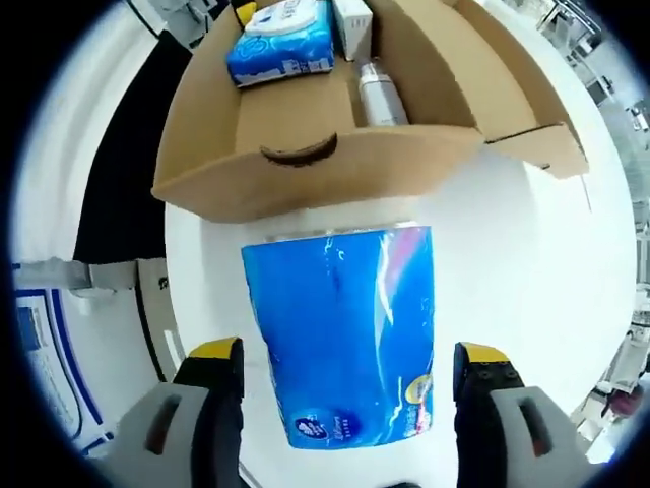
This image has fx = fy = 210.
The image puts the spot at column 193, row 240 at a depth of 163 mm.
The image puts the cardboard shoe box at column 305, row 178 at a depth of 97 mm.
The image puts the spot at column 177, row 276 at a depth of 162 mm.
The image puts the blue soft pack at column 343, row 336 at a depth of 90 mm.
